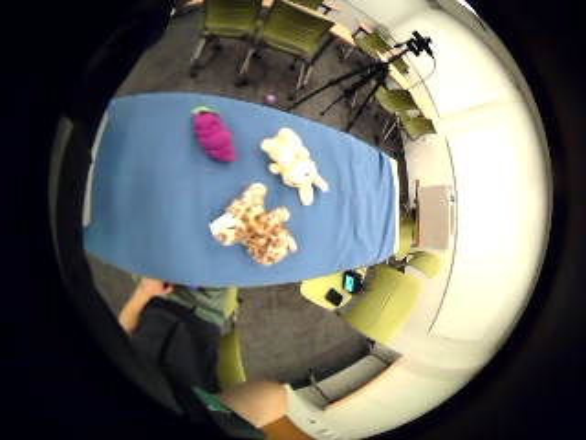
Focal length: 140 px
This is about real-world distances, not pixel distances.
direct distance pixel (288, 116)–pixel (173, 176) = 13.2 inches
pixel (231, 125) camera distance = 11.1 inches
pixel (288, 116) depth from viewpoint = 13.7 inches
